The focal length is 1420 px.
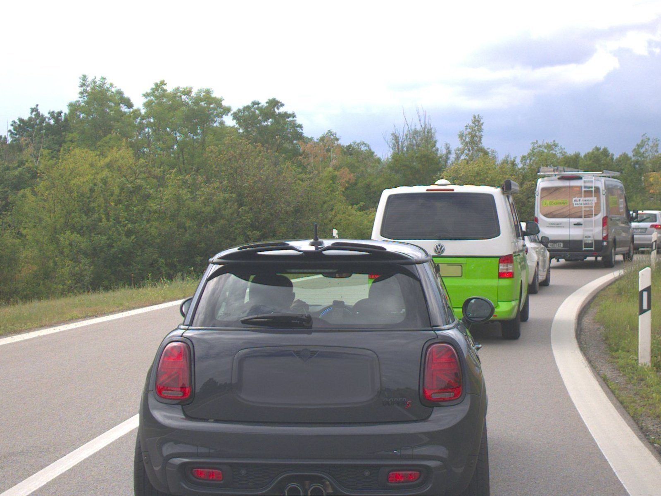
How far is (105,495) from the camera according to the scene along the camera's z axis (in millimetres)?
7955

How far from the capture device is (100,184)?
42.3m

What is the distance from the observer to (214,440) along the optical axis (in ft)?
21.6

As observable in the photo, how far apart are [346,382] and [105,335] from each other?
12.8 m

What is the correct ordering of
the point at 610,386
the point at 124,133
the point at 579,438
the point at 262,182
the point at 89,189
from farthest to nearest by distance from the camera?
the point at 124,133 → the point at 262,182 → the point at 89,189 → the point at 610,386 → the point at 579,438

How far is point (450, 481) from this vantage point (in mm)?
6379

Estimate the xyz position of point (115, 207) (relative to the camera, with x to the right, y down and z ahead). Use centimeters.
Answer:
(-653, -123, 4304)

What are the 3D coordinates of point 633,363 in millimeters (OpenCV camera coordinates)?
(3205, 1213, 14971)

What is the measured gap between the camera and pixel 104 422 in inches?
423

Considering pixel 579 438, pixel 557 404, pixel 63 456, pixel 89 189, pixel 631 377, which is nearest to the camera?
pixel 63 456

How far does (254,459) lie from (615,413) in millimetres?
5563

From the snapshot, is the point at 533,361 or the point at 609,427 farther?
the point at 533,361

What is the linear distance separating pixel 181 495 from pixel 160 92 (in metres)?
50.7

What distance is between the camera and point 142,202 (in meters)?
42.3

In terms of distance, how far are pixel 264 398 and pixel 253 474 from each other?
357mm

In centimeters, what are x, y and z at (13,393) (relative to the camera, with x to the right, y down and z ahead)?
(-282, 129, 1257)

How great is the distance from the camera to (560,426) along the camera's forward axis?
1056 centimetres

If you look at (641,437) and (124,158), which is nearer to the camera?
(641,437)

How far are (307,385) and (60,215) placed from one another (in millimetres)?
32801

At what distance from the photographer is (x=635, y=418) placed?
11022mm

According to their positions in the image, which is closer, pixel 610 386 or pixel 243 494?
pixel 243 494

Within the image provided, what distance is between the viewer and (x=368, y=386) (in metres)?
6.59

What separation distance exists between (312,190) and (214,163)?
6.33 meters
